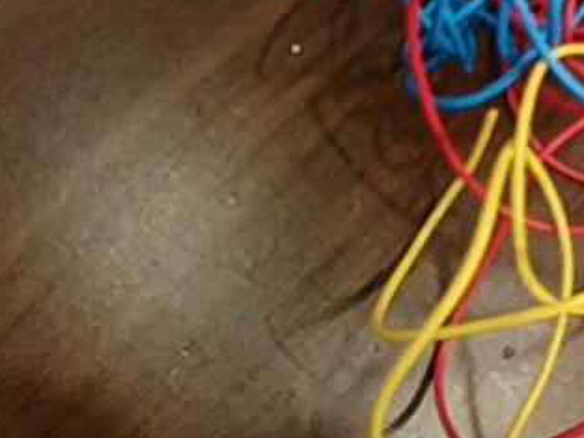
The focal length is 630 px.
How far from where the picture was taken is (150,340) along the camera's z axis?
10.7cm

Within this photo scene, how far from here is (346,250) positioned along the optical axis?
121mm

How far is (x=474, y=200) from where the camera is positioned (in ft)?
0.436

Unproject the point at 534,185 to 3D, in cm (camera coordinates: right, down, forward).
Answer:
(5.7, -0.8, 14.0)

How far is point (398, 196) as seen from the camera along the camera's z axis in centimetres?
12.7

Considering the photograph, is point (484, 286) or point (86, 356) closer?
point (86, 356)

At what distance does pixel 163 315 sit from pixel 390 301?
0.144 feet

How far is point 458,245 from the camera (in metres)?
0.129

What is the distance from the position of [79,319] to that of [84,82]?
0.043m

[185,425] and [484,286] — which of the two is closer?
[185,425]

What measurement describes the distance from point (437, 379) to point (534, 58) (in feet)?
0.212

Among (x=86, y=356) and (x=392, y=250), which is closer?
(x=86, y=356)

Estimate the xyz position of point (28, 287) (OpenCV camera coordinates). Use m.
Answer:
(-0.045, 0.012, 0.102)

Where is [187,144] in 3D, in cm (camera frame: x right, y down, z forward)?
(-2.0, -1.4, 11.6)

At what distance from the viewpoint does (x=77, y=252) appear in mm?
106

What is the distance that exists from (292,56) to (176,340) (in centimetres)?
6.1

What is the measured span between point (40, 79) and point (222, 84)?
0.036m

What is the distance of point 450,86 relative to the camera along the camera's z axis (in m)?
0.137

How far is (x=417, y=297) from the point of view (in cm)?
12.4

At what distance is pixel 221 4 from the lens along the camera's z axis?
0.124 metres
